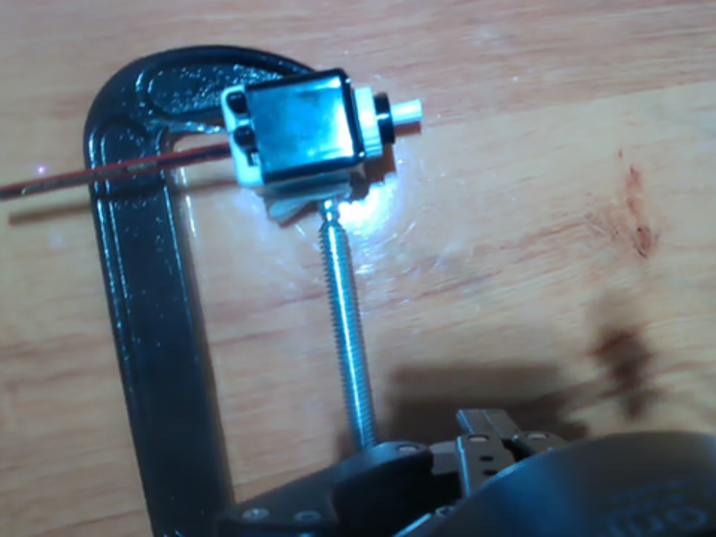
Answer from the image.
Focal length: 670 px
- Could you estimate how far point (x=572, y=118) is from the camera?
- 37.8 centimetres.
- What's the range from the camera to the black C-clamp seen at (x=149, y=299)?
- 37.0 centimetres.
